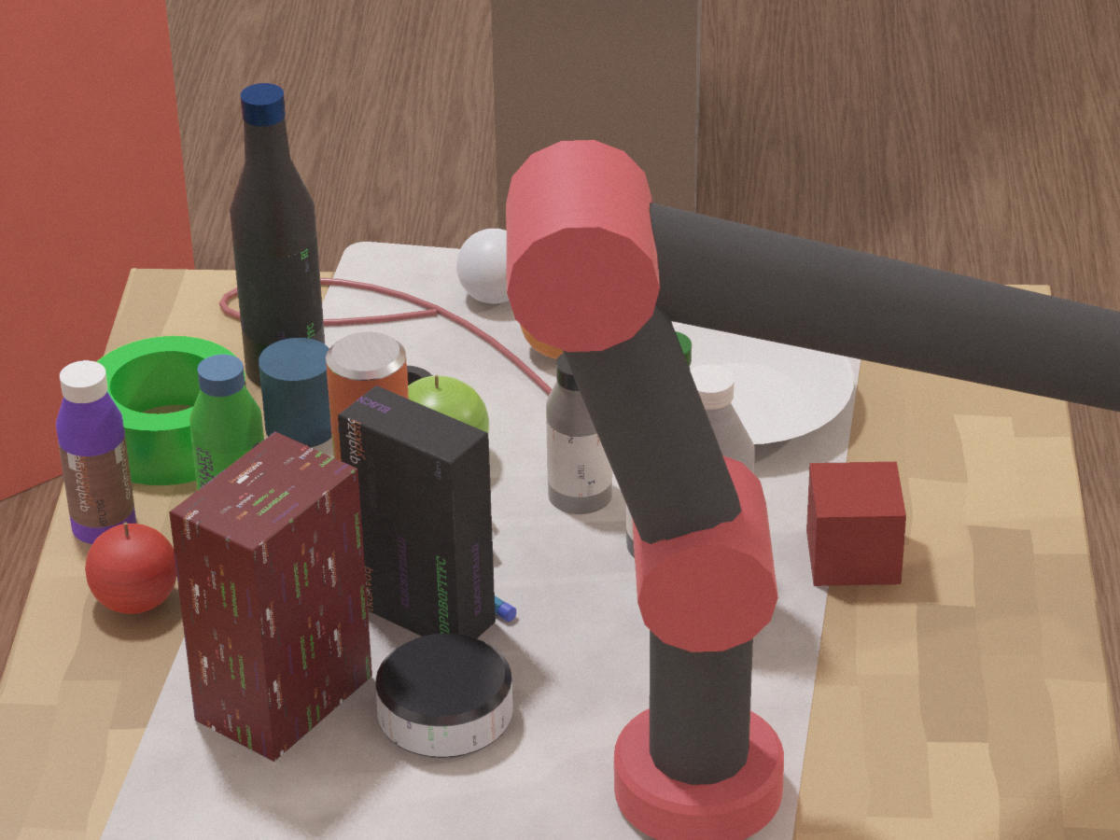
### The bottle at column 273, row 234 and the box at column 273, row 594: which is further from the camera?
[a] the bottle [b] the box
[a]

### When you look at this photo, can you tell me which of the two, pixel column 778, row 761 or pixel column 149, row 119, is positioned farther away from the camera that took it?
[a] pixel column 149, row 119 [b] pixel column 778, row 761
[a]

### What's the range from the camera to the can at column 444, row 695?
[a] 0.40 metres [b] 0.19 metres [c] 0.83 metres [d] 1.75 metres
[d]

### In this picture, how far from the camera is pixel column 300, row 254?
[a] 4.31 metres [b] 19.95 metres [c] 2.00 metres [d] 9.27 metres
[c]

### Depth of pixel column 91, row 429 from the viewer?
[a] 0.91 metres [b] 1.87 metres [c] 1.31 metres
[b]

